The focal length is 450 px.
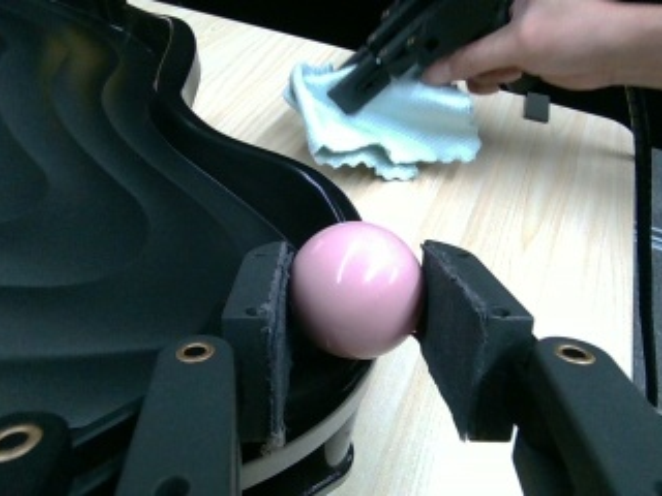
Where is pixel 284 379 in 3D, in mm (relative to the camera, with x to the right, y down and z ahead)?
(-9, 25, 87)

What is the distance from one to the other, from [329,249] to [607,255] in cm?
27.1

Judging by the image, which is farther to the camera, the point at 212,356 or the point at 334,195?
the point at 334,195

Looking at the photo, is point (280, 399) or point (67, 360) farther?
point (67, 360)

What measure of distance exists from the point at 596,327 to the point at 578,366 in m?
0.228

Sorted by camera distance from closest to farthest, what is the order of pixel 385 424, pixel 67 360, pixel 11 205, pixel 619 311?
pixel 67 360
pixel 11 205
pixel 385 424
pixel 619 311

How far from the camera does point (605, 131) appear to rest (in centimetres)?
40.1

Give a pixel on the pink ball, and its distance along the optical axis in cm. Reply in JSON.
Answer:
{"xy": [354, 288], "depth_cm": 9.4}

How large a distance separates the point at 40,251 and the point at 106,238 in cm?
2.3

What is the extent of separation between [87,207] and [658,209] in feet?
5.106

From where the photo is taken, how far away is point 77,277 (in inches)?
6.30

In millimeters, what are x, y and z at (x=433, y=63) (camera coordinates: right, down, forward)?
(67, -122, 296)

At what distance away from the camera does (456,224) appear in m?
0.310

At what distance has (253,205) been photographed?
0.646ft

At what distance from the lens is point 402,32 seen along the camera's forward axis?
28.9cm

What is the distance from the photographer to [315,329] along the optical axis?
0.318 ft

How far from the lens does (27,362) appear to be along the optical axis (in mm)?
120

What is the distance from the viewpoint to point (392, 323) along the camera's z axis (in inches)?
3.75
